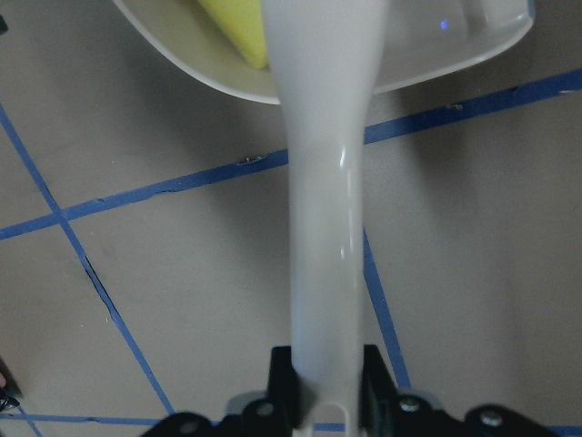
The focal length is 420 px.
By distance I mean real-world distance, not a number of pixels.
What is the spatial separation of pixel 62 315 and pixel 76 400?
0.128m

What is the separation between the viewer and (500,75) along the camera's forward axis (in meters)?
0.207

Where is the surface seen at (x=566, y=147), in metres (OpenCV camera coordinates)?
(0.139, -0.037, 0.212)

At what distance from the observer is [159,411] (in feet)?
1.404

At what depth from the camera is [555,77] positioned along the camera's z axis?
20.0 centimetres

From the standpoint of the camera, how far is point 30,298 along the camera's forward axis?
0.408 m

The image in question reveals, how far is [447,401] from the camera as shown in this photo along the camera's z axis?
0.309 meters

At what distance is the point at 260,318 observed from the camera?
32.8 cm

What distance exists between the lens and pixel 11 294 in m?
0.414

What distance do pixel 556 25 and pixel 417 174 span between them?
9.4 centimetres

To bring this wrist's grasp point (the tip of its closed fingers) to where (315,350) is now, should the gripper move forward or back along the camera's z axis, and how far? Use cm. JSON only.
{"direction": "back", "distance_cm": 2.9}

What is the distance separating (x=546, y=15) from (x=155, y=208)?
0.857 ft

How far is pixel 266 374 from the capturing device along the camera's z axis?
0.354 m

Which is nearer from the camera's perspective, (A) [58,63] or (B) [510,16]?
(B) [510,16]

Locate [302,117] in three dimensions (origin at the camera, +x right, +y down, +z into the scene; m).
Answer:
(0.003, -0.031, 0.127)

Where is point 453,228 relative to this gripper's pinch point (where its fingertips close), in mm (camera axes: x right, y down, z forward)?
(83, -53, 89)

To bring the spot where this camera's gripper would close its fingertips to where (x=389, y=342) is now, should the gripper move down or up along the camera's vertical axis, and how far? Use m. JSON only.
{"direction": "down", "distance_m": 0.030}

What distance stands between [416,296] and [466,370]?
6.8 cm

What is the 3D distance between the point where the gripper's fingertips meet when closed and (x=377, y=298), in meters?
0.134

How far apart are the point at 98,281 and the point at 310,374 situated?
29.2cm

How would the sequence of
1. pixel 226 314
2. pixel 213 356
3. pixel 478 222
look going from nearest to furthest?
pixel 478 222, pixel 226 314, pixel 213 356

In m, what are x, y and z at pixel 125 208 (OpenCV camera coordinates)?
(-0.126, -0.008, 0.319)

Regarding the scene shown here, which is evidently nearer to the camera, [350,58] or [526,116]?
[350,58]

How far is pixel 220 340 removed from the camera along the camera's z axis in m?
0.353

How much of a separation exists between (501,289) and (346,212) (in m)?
0.175

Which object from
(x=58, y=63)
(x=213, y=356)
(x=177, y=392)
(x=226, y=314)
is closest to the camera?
(x=58, y=63)

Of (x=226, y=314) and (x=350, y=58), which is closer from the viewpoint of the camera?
(x=350, y=58)
